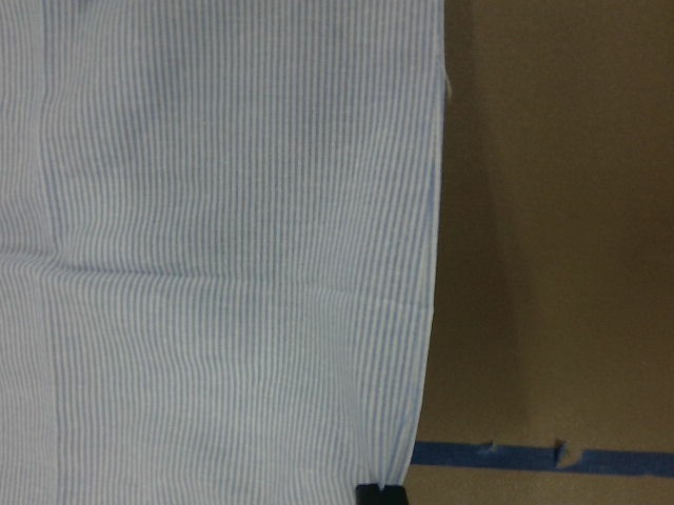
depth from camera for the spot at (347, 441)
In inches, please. 7.3 inches
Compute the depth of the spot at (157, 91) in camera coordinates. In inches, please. 7.2 inches
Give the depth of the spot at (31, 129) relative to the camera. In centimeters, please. 19.2 centimeters
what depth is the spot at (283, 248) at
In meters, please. 0.187 meters
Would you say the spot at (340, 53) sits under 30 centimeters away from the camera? Yes
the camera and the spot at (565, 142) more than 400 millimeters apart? No
